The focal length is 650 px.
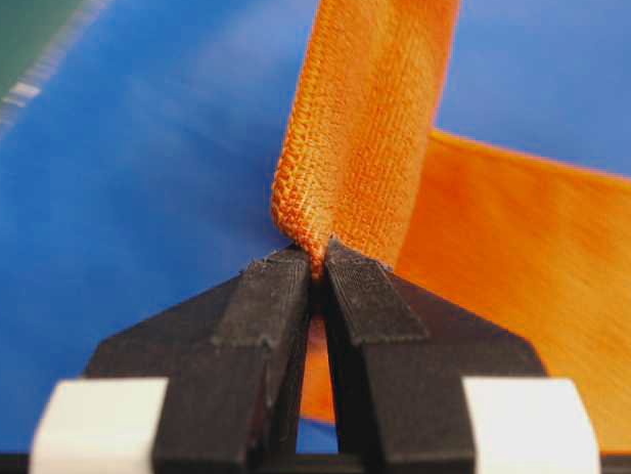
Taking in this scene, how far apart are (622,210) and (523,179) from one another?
41mm

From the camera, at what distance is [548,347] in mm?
243

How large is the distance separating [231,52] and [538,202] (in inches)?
6.66

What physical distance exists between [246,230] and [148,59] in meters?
0.116

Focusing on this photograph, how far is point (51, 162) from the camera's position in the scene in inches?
11.96

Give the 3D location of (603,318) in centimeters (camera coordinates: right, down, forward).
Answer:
(10.9, 3.1, 24.8)

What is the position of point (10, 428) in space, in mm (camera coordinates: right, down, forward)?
(-116, 73, 245)

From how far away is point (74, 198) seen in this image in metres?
0.294

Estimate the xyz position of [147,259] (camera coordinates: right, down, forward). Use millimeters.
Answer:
(-72, 10, 277)

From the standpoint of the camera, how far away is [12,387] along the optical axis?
9.93 inches

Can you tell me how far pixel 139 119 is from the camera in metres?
0.315

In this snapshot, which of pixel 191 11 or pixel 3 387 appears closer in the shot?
pixel 3 387

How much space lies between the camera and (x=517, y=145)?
299 millimetres

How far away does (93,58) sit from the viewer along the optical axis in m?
0.334

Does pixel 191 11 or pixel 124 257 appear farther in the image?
pixel 191 11

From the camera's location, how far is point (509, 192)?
273 mm

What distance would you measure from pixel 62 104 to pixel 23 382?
0.460 ft

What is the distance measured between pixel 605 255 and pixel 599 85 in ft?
0.333

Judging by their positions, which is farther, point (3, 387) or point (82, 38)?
point (82, 38)

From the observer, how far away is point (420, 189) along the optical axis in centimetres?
27.4

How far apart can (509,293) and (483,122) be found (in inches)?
3.64
